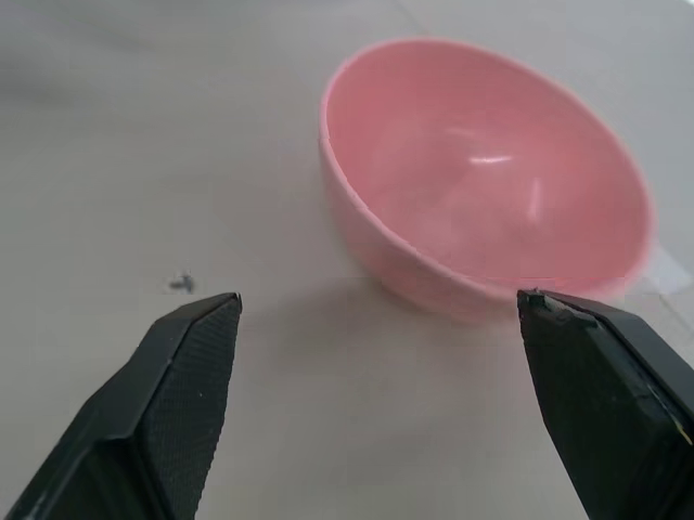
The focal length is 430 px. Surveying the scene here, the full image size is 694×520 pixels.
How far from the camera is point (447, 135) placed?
230mm

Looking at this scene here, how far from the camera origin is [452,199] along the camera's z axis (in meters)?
0.23

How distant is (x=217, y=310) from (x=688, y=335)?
0.855 feet

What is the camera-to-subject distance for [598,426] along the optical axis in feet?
0.22

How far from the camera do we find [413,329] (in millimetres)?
198

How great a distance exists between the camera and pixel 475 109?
0.23 meters

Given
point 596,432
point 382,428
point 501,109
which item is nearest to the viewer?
point 596,432

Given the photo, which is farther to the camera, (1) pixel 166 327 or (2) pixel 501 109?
(2) pixel 501 109

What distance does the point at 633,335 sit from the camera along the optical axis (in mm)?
69

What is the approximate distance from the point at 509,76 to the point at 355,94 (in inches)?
3.42

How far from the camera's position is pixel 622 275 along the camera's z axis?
16.3cm

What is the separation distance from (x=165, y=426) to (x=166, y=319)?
0.02m

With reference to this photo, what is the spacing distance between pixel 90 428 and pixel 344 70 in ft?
0.52

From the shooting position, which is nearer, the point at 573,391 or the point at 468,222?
the point at 573,391

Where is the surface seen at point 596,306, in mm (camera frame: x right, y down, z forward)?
(48, 8, 79)

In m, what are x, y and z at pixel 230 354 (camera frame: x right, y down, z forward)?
(-0.025, 0.021, 0.096)

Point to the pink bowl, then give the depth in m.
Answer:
[489,184], 0.230 m

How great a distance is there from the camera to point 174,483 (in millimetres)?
65
